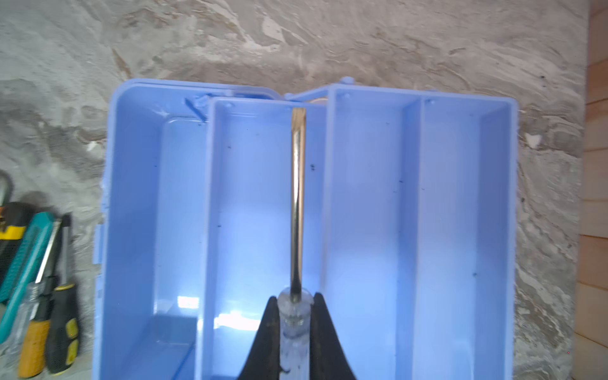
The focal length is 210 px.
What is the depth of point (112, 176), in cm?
18.3
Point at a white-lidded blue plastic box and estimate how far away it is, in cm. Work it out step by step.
Location: (412, 156)
Endpoints: (98, 229), (514, 229)
Size in the image = 514 − 98 = 416 px
Physical size ≈ 31.3 cm
Distance from the camera = focal length × physical size / size in the image = 210 × 31.3 / 416 = 15.8 cm
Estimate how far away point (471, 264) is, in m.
0.155
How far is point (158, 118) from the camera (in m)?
0.238
